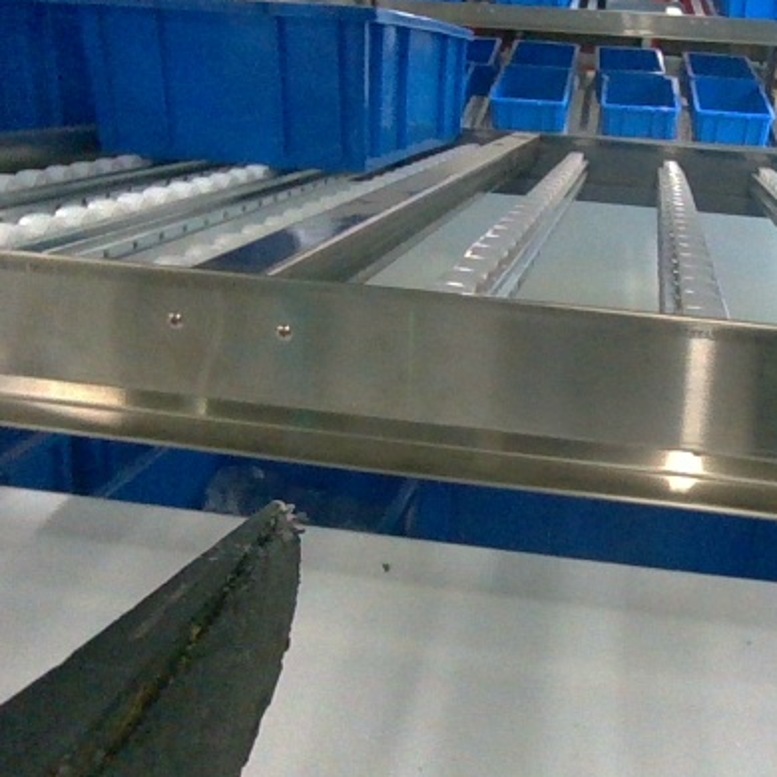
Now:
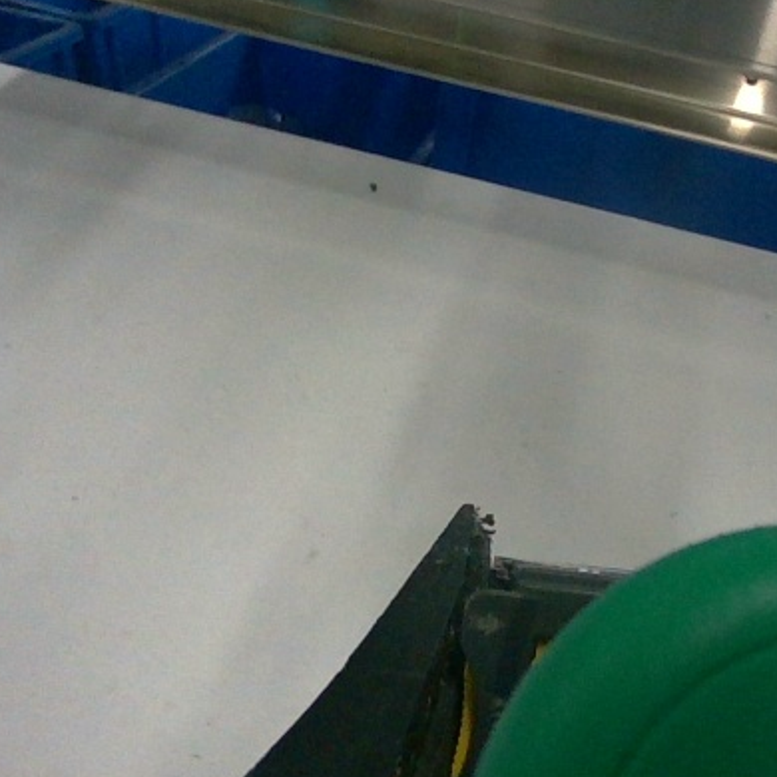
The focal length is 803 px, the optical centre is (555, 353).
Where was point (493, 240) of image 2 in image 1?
[493, 603]
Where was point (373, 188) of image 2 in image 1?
[386, 568]
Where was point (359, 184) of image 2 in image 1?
[372, 566]
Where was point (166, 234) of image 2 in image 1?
hidden
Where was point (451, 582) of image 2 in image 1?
on the gripper
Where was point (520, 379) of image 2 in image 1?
[536, 740]
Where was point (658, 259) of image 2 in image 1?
[641, 601]
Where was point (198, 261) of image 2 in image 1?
hidden
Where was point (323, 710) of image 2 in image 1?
on the gripper
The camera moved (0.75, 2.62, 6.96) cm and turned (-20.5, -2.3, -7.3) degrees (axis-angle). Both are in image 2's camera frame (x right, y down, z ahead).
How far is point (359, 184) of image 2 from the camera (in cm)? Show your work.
In image 1: (372, 566)
Lens distortion: small
Without the rotation = (372, 566) rotated by (20.5, 2.3, 7.3) degrees = (403, 252)
Parallax in y = 252 - 184 = 68 px
Pixels from centre = 252 - 353 = -101 px
Depth = (focal length × move down - pixels from centre × move ahead) / parallax = (803 × 2.62 - (-101) × 6.96) / 68 = (2103.86 - (-702.96)) / 68 = 2806.82 / 68 = 41.3 cm
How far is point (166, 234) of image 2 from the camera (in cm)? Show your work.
In image 1: hidden, so can't triangulate
Depth ≈ 36.5 cm
